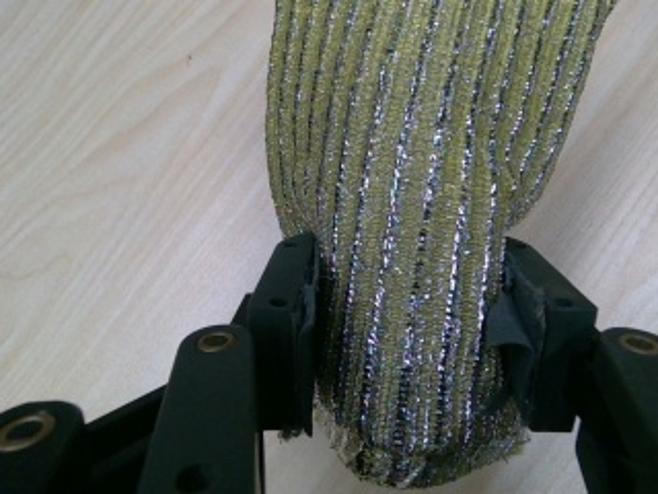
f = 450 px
1. distance camera the yellow-and-silver ribbed scrubber @ (428, 155)
[inches] Return JSON.
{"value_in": 3}
2. Please report the distance between the lens and the surface at (408, 213). [inches] Return JSON.
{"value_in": 3}
3. What distance separates the surface at (362, 227) from the camera, in inches? Return JSON.
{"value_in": 3}
4. Has the surface at (99, 431) got more than 6 in of space between it and the camera? Return JSON.
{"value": false}
5. Relative to the surface at (447, 431), how far back does the surface at (210, 23) sit, in inches? Return JSON.
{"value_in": 5}
6. Please compare the surface at (157, 357) and the surface at (66, 19) and say which is nearer to the camera. Return JSON.
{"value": "surface at (157, 357)"}
7. Please determine how far apart the surface at (66, 19) and the yellow-and-silver ribbed scrubber @ (428, 155) are. [inches] Return JSON.
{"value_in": 8}
8. Please determine how far apart the surface at (362, 227) and the surface at (157, 357) are. [inches] Return JSON.
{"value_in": 4}
